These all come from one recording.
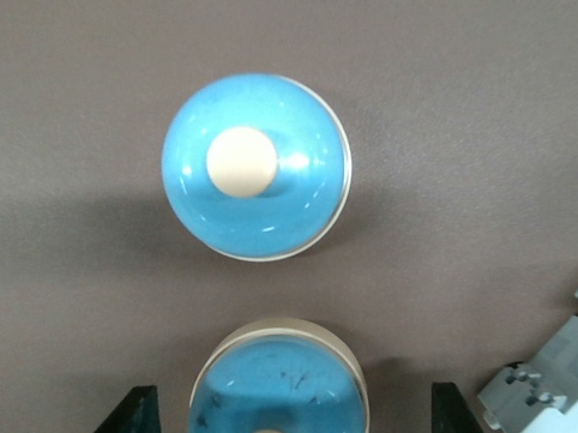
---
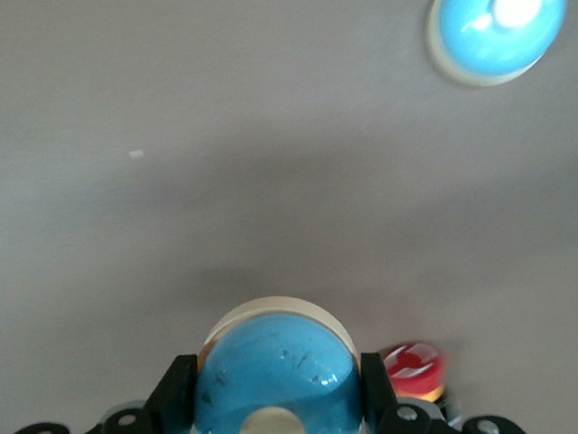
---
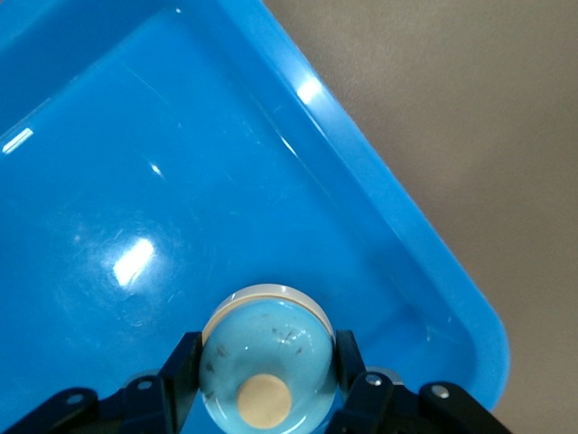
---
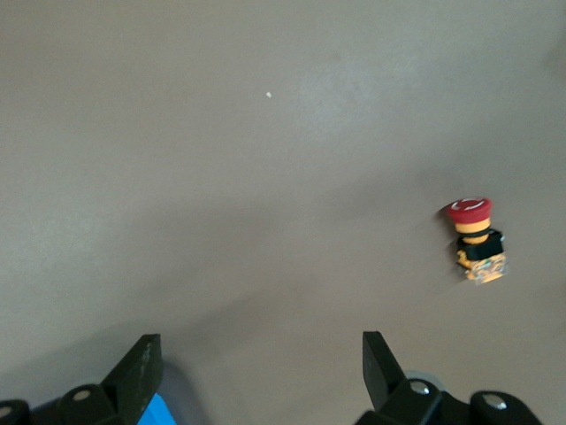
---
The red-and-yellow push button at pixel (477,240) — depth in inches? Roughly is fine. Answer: 13
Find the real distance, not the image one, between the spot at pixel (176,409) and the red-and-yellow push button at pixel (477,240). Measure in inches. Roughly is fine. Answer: 13
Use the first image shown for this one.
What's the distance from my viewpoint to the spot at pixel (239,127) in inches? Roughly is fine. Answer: 5
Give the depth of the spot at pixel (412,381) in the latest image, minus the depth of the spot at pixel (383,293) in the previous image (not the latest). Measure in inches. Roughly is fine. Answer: -3
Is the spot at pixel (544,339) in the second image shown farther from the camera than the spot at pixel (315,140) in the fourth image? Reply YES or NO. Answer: NO
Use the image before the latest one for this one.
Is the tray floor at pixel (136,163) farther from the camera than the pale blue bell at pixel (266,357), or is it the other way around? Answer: tray floor
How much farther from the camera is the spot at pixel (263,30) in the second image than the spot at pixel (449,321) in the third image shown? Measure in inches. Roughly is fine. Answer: 3
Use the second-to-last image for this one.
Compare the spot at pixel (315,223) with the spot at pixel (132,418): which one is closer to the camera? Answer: spot at pixel (132,418)
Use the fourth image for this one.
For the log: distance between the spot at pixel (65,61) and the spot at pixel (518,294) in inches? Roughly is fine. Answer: 19
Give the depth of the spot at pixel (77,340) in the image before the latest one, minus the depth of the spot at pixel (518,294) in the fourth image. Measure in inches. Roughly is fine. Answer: -7
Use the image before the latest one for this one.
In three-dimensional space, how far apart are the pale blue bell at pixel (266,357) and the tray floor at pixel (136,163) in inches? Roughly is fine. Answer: 4
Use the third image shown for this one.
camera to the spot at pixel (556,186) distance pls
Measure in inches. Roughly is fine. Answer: 7
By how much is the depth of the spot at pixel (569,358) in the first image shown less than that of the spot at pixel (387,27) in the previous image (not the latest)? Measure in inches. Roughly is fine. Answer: 1
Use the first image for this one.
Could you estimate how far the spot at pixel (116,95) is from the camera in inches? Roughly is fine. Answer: 7
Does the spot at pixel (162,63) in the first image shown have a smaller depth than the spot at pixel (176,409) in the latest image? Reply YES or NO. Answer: YES
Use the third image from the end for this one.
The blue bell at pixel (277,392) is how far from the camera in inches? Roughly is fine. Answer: 5
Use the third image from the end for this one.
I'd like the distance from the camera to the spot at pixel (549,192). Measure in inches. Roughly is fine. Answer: 10
